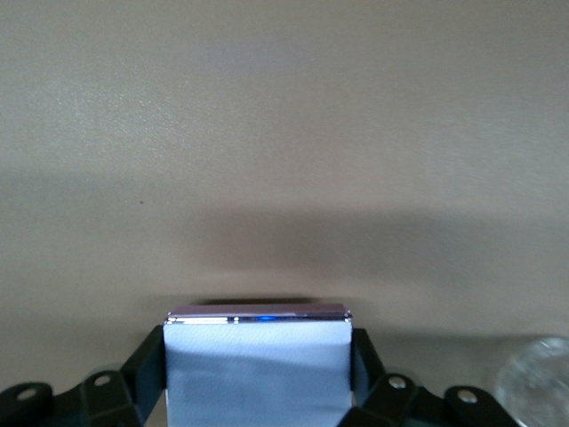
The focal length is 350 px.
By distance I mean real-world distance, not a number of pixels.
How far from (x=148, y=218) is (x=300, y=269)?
75 mm

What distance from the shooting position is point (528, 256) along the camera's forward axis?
168mm

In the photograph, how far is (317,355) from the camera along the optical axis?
0.136m

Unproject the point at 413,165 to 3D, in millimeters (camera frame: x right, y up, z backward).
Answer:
(60, 23, -161)

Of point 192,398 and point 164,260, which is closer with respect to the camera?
point 192,398

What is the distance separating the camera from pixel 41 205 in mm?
155

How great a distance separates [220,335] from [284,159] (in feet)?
0.264

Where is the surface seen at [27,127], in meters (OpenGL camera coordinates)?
(-0.116, 0.039, -0.152)

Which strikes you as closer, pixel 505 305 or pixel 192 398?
pixel 192 398

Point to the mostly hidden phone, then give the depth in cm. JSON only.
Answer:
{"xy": [256, 369], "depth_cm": 13.6}

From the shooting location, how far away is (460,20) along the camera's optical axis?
0.511ft

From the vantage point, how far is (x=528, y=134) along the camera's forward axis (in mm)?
162

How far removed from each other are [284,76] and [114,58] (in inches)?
2.97

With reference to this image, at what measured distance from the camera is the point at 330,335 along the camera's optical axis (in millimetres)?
136

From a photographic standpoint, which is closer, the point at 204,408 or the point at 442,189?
the point at 204,408

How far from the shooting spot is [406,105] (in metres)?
0.158

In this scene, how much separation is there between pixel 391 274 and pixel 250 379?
0.263 ft

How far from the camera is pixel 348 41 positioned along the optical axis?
0.507ft
